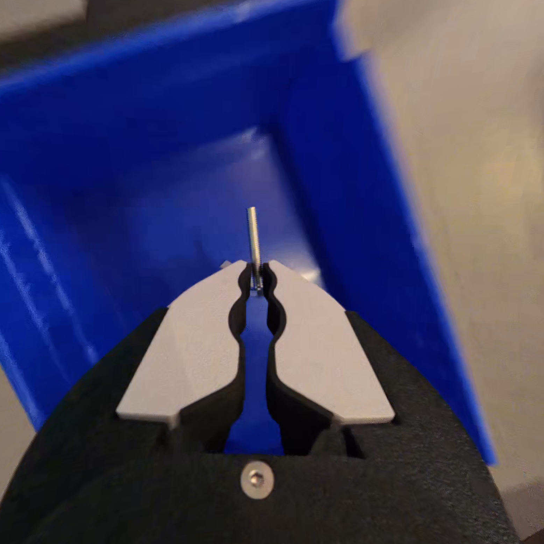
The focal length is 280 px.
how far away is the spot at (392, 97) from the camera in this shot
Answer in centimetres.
The depth at the spot at (392, 97) is 25.9 cm.
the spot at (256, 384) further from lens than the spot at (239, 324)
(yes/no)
Yes
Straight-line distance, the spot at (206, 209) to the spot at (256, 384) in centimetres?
Between the spot at (206, 209) and the spot at (256, 384), the distance is 15.7 cm.
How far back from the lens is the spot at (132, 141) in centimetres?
The depth at the spot at (132, 141) is 18.5 cm.
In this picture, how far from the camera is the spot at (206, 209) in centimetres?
Relative to the camera, the spot at (206, 209) sits at a depth of 23.3 cm.
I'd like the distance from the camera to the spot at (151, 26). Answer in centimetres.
From the lens, the spot at (151, 26) is about 22.0 cm away.
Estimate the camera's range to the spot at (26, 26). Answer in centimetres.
The camera sees the spot at (26, 26) at a depth of 20.5 cm.
